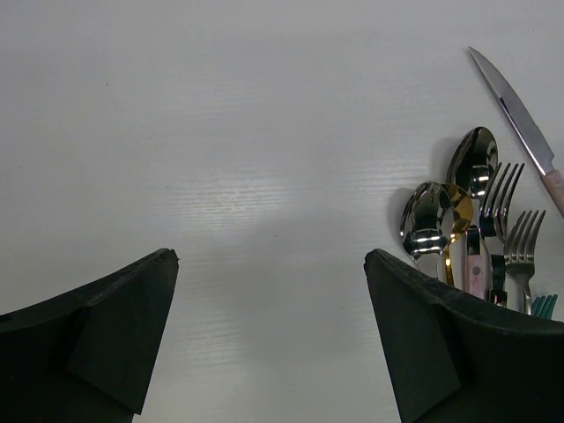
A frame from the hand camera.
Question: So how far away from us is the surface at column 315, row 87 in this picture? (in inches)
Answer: 10.4 inches.

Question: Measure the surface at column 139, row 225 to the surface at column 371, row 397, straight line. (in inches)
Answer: 8.7 inches.

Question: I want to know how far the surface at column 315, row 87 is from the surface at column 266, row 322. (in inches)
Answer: 7.2 inches.

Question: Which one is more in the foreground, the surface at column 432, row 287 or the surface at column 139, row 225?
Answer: The surface at column 432, row 287.

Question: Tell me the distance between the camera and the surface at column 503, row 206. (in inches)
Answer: 10.6 inches.

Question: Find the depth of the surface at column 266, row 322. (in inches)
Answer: 10.3 inches.

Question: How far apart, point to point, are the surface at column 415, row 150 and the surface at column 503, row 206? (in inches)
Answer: 3.3 inches.

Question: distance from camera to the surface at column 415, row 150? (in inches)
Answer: 10.6 inches.

